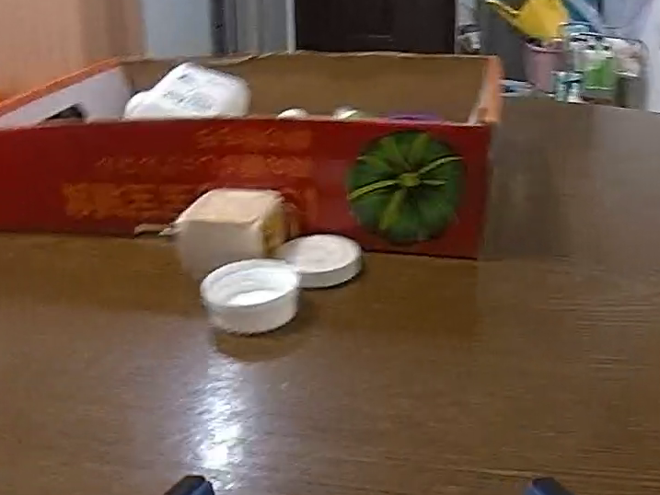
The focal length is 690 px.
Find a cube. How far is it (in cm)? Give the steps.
Location: (230, 226)
Endpoints: (175, 246), (287, 208)
Size in the image = √((287 − 175)² + (246 − 208)²) = 118 px
Actual size ≈ 5.6 cm
Depth = focal length × actual size ÷ size in the image = 690 × 5.6 ÷ 118 = 32.7 cm
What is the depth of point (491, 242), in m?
0.353
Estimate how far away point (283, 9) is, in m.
4.308
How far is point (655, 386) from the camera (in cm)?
24.4
